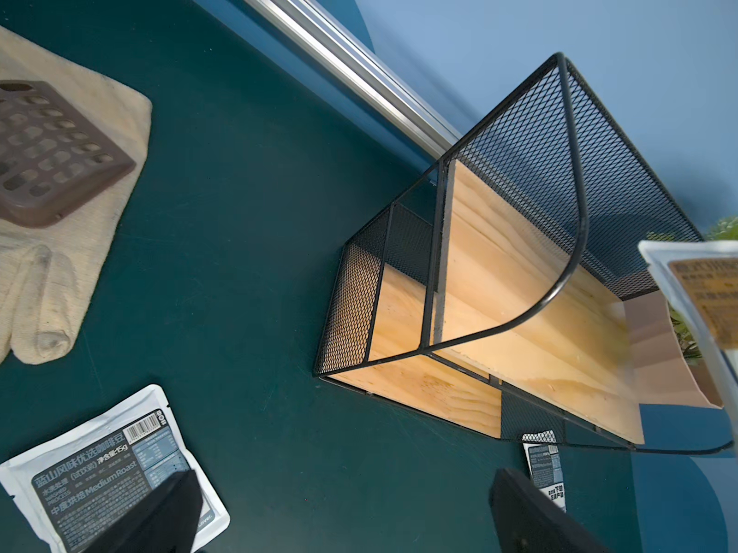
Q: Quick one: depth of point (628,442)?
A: 31.3 cm
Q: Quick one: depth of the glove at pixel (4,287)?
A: 19.2 cm
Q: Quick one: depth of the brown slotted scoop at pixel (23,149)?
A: 20.6 cm
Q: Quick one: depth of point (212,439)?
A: 24.3 cm
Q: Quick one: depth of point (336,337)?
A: 30.4 cm
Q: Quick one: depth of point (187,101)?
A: 31.2 cm
